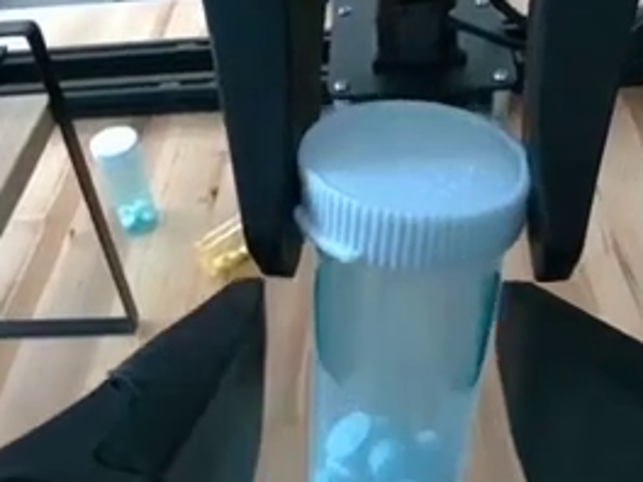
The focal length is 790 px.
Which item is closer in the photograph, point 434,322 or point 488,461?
point 434,322

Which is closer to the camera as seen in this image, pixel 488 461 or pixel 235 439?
pixel 235 439

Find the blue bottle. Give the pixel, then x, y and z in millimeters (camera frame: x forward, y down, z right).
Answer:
[390,373], at (110, 18, 9)

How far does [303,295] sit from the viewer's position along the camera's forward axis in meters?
0.423

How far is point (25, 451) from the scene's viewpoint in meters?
0.063

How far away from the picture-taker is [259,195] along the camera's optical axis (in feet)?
0.362

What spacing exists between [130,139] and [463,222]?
0.367 meters

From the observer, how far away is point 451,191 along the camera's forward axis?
0.099 m

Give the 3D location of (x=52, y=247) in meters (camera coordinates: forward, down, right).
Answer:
(0.471, 0.003, -0.160)

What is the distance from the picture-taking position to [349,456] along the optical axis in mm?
119

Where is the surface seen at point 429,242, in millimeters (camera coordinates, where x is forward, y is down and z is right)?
(96, 0, 13)

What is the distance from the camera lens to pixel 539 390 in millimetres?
91

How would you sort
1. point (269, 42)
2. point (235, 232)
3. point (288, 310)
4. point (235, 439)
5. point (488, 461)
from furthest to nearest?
point (235, 232) → point (288, 310) → point (488, 461) → point (269, 42) → point (235, 439)

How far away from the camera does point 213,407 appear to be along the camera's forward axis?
2.77 inches

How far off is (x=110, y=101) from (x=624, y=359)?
525 millimetres

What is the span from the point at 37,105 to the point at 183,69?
0.277 m

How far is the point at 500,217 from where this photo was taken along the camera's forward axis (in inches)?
3.86

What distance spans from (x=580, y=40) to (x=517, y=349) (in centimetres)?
4.1
